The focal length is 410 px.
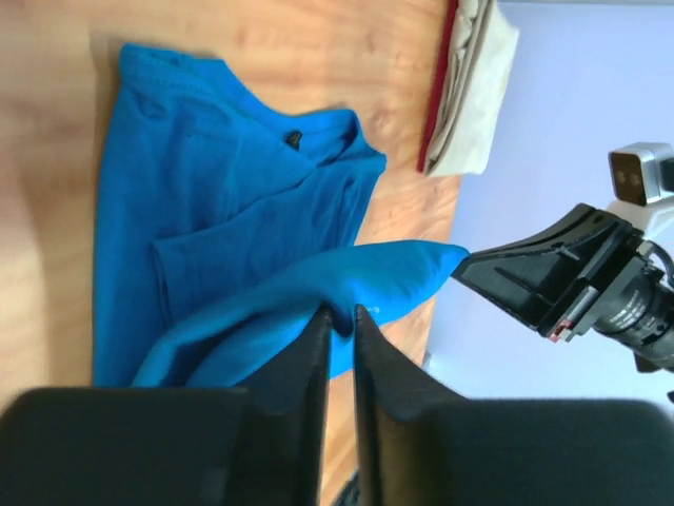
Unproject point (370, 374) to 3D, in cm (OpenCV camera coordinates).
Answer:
(0.5, 2.4, 8.4)

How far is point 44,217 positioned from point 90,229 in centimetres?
1.9

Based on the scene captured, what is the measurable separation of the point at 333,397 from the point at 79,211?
0.387 metres

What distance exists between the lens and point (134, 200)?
0.187m

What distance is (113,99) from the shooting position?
0.170 metres

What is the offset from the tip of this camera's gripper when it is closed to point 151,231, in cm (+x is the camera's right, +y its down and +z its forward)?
(-9.3, -3.2, 5.0)

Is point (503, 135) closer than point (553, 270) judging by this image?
No

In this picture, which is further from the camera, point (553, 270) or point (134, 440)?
point (553, 270)

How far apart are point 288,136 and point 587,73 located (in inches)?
23.45

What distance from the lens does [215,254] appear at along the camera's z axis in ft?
0.776

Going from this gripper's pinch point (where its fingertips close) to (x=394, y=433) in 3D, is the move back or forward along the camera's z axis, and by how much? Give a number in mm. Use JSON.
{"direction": "back", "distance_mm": 102}

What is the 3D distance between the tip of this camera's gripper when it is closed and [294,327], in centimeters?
2.9

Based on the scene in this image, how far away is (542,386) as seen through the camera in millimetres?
848

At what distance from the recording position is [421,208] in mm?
577

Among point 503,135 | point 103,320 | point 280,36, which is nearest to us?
point 103,320

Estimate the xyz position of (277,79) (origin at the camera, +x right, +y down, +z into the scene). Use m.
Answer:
(-0.041, -0.109, 0.252)

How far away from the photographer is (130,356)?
0.687 feet

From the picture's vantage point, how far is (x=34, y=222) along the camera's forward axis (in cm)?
15.7

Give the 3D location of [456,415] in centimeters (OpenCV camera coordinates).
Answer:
(0.9, 1.3, 3.2)

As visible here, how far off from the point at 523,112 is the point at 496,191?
0.472ft

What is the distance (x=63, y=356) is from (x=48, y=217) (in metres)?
0.065

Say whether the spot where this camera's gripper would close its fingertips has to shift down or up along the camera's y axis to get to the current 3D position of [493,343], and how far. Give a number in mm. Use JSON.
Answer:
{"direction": "down", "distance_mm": 165}

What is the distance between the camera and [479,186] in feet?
2.549

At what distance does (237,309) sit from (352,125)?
0.681ft

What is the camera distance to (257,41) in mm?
229

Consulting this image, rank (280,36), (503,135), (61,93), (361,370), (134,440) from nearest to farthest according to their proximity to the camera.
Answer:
(134,440) → (361,370) → (61,93) → (280,36) → (503,135)

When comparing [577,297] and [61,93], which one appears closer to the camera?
[61,93]
